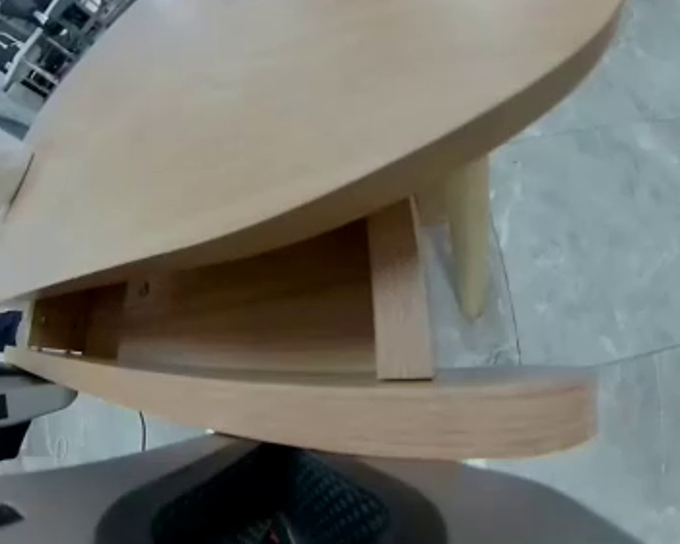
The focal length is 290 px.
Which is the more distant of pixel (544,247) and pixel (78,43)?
pixel (78,43)

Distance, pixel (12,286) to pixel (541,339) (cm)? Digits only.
64.5

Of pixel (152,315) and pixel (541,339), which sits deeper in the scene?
pixel (541,339)

